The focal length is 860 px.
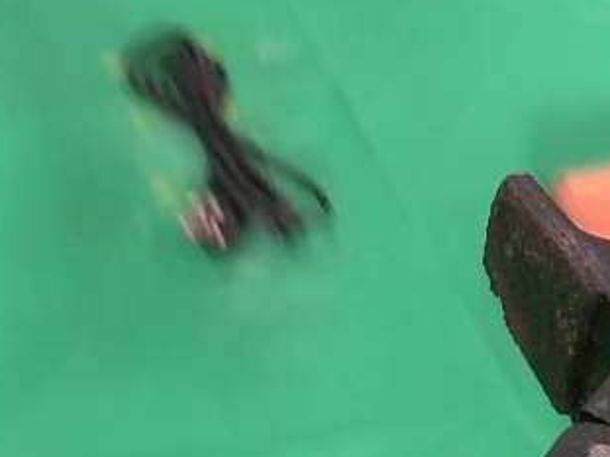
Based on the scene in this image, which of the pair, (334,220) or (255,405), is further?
(334,220)

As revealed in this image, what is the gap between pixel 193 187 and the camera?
0.524 metres

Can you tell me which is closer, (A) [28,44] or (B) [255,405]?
(B) [255,405]

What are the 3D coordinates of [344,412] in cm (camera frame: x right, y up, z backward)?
(1.7, -9.1, -44.7)

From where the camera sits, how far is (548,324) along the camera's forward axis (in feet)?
0.439

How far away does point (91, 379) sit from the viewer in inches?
16.95

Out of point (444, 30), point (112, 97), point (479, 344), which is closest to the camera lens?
point (479, 344)

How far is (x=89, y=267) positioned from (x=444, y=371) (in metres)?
0.198

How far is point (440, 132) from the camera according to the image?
0.587 metres

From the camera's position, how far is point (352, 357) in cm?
46.8

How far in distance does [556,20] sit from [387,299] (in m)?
0.315

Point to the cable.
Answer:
(216,146)

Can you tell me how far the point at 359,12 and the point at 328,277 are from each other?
255 millimetres

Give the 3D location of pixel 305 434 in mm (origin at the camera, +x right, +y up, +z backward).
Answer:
(-2, -100, -436)

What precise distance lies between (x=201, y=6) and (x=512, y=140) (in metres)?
0.245

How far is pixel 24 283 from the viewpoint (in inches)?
18.05

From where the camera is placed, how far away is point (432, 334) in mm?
486

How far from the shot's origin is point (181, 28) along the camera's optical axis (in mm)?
622
